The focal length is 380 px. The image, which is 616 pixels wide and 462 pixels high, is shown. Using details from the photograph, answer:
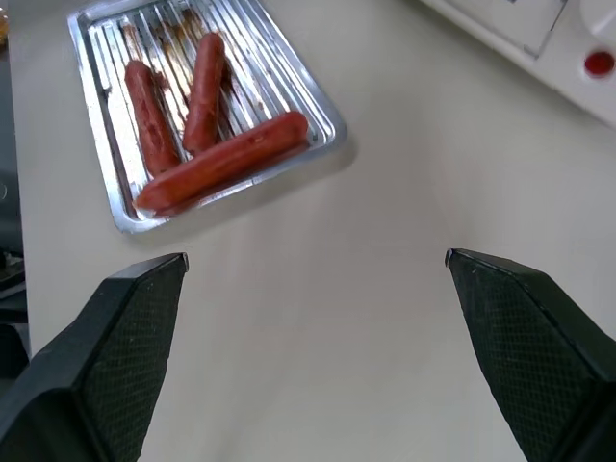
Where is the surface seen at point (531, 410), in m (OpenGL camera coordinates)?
(0.041, -0.032, -0.067)

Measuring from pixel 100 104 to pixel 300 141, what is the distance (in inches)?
5.58

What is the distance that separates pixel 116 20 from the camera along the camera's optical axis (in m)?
0.305

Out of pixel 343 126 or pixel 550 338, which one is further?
pixel 343 126

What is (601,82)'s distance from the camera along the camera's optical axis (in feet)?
0.624

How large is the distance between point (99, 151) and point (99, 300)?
0.639 feet

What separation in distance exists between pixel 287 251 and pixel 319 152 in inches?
2.64

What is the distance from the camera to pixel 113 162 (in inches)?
8.89

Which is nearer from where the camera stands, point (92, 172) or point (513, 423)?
point (513, 423)

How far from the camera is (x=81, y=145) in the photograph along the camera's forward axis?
0.249m

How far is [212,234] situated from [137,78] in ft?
0.417

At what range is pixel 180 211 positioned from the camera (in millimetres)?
212

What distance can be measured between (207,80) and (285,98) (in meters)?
0.052

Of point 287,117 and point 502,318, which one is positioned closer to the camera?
point 502,318

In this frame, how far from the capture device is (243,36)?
28.2 centimetres

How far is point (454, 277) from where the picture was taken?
3.93 inches

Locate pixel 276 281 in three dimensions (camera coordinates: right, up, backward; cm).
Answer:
(-1.3, -2.7, -19.9)

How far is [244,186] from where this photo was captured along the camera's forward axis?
0.725ft

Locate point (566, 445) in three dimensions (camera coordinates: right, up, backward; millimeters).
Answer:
(42, -34, -60)

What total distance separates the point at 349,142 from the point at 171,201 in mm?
113

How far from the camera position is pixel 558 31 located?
19.8 centimetres
